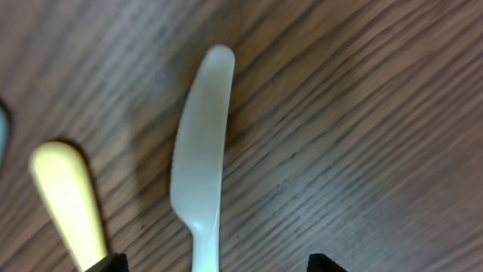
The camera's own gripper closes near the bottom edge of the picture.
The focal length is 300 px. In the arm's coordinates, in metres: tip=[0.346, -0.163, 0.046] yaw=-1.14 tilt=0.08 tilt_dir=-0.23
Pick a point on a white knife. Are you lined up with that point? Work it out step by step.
White knife: pixel (197, 167)
Going straight down, the gripper lands at: (207, 198)
Gap right in the picture ≈ -0.005 m
Gap up in the picture ≈ 0.015 m
Picture right, in the arm's axes = (cos(yaw), sin(yaw)) = (cos(-1.14), sin(-1.14)) = (0.418, -0.909)
Picture up, in the arm's axes = (-sin(yaw), cos(yaw)) = (0.909, 0.418)
Move = gap right * picture right + gap up * picture up = -0.005 * (0.418, -0.909) + 0.015 * (0.909, 0.418) = (0.012, 0.011) m
Target = tip + move = (0.346, -0.163) + (0.012, 0.011) = (0.358, -0.152) m
Length of the move = sqrt(0.012^2 + 0.011^2) = 0.016 m
Lined up (within 0.02 m)? 0.016 < 0.02, so yes
